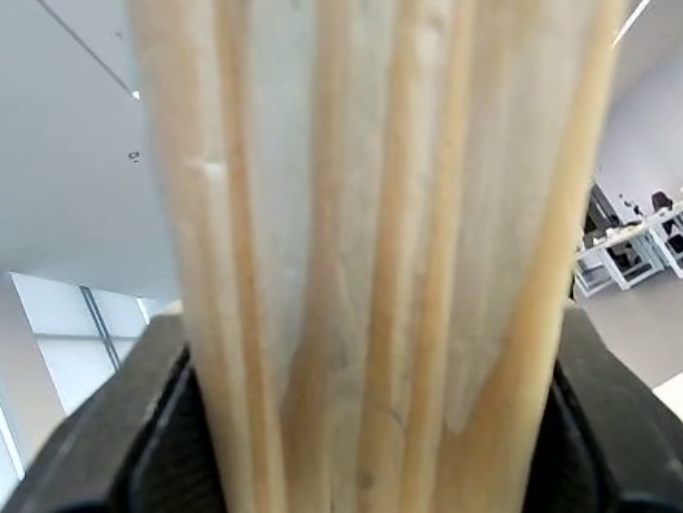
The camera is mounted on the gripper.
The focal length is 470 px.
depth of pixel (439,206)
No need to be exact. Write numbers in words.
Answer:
Two inches
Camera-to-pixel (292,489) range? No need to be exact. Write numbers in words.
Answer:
Three inches
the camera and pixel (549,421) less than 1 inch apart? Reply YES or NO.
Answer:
NO
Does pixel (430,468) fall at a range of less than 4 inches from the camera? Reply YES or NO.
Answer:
YES
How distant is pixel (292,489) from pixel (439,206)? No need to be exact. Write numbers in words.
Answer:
Two inches
